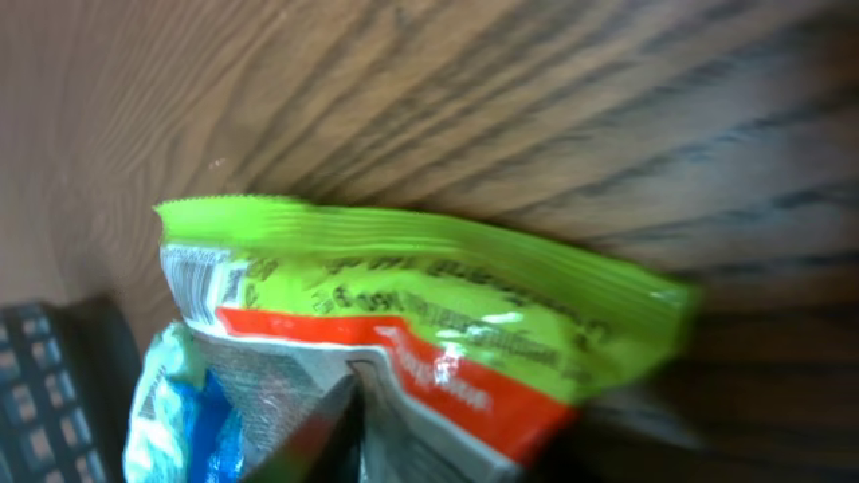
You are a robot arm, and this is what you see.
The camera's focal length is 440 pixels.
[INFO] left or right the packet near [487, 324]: Right
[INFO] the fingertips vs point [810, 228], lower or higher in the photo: Lower
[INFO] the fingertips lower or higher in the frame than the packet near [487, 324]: Lower
